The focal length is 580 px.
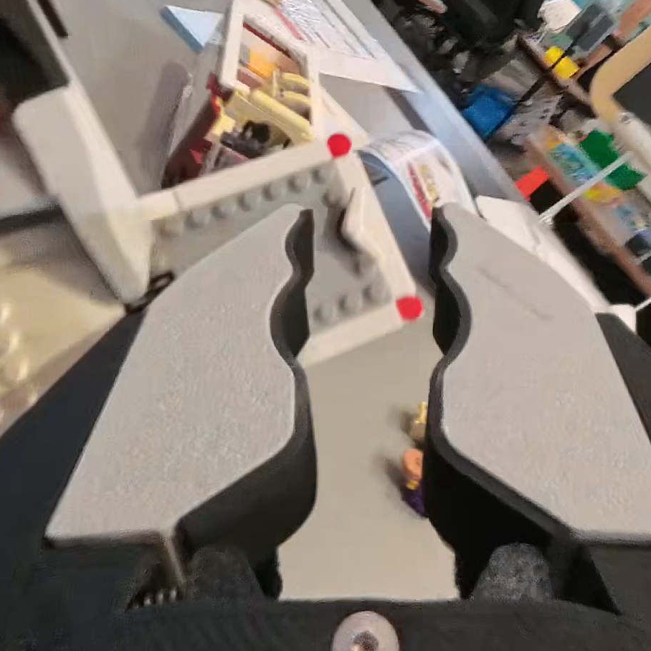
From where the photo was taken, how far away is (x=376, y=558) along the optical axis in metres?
0.260

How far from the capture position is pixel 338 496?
10.50 inches

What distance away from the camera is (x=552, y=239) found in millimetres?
682

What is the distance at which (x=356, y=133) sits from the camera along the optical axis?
1.650ft

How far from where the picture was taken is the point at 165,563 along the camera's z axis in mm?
69

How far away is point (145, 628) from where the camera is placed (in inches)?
2.26
